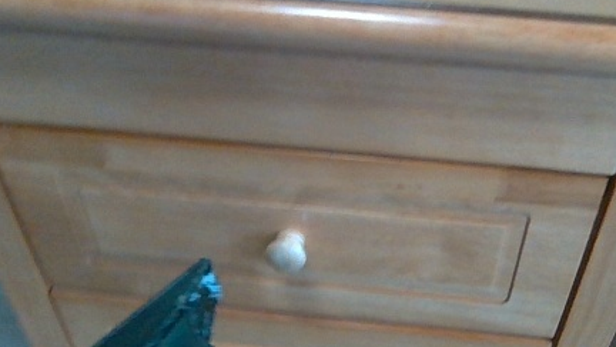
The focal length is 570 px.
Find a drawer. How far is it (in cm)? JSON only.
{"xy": [438, 244], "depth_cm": 35.6}
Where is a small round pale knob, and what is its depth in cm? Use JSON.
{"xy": [285, 252], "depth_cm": 34.7}
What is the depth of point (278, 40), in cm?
26.9
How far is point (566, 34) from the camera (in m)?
0.258
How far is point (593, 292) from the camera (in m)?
0.367
